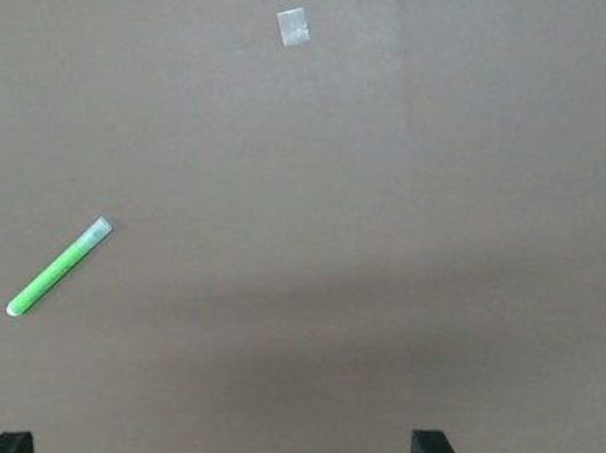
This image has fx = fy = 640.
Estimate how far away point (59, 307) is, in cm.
61.7
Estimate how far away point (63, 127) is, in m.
0.599
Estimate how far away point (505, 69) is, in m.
0.554
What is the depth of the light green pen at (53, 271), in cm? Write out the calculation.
Real size ≈ 13.3 cm
Endpoints: (9, 314), (107, 222)
Size in pixels = √((107 - 9)² + (314 - 222)²) = 134 px
Depth = focal length · real size / size in pixels = 640 · 13.3 / 134 = 63.5 cm
